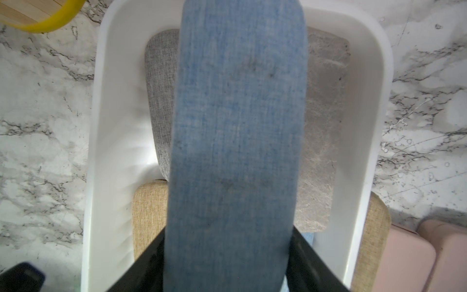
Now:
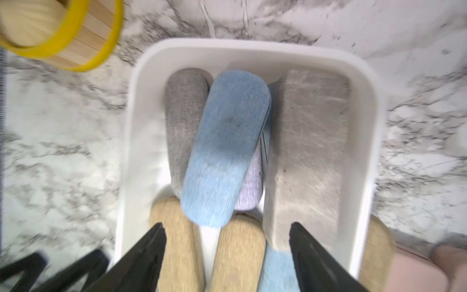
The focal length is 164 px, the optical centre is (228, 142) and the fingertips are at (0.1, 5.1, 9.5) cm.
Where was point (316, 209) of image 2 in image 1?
[311, 183]
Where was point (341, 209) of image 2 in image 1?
[338, 184]
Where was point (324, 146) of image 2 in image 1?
[321, 115]
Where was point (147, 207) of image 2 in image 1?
[123, 192]
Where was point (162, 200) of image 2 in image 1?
[148, 183]
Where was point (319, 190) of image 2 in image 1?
[315, 163]
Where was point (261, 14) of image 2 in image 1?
out of view
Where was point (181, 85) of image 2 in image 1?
[163, 47]
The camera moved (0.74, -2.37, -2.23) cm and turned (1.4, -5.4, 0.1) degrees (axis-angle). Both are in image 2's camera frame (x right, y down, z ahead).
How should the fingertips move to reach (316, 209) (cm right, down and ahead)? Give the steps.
In image 1: (311, 183)
Lens distortion: small
With the camera's turn undone = (311, 183) rotated by (-1.4, 5.4, -0.1) degrees = (332, 190)
Parallax in y = 190 - 209 = -19 px
Pixels from centre = 190 - 142 = 48 px
Depth = (focal length * move down - pixels from centre * move ahead) / parallax = (164 * (-2.37) - 48 * (-2.23)) / (-19) = (-388.68 - (-107.04)) / (-19) = -281.64 / (-19) = 14.8 cm
Right of the camera: about 8.0 cm
Down from the camera: about 5.6 cm
From the fingertips = (right, down, depth) - fingertips = (8.0, 5.6, 14.8) - (0.1, 5.1, 9.5) = (7.9, 0.5, 5.3) cm
Between the fingers? no
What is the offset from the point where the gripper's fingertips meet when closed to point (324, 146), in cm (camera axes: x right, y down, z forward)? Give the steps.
In image 1: (321, 115)
Lens distortion: small
With the camera's turn undone = (321, 115) rotated by (-1.4, 5.4, -0.1) degrees = (342, 117)
Parallax in y = 117 - 146 = -29 px
Pixels from centre = 117 - 142 = -25 px
Depth = (focal length * move down - pixels from centre * move ahead) / parallax = (164 * (-2.37) - (-25) * (-2.23)) / (-29) = (-388.68 - 55.75) / (-29) = -444.43 / (-29) = 15.3 cm
Right of the camera: about 9.1 cm
Down from the camera: about 0.3 cm
From the fingertips = (right, down, depth) - fingertips = (9.1, 0.3, 15.3) - (0.1, 5.1, 9.5) = (9.0, -4.8, 5.8) cm
Between the fingers? no
